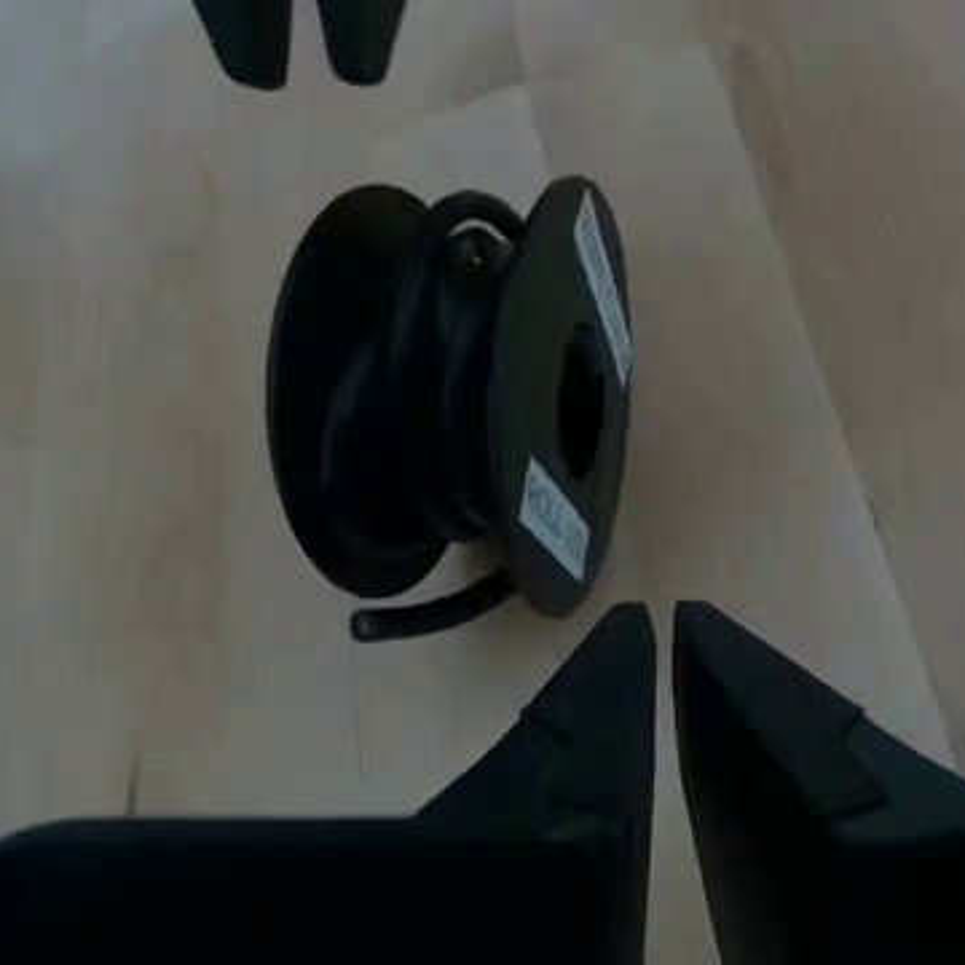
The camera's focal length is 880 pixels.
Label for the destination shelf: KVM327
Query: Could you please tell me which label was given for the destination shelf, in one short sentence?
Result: The destination shelf's label is KVM327.
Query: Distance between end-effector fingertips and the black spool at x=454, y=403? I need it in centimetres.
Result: Estimated at 4.0 centimetres.
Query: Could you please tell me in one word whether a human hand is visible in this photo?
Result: No
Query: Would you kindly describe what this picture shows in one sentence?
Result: A black spool wound with dark cord or tubing lies on a light wooden surface, with dark gripper fingers at the top and bottom of the view.
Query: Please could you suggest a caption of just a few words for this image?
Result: Black spool on light wood
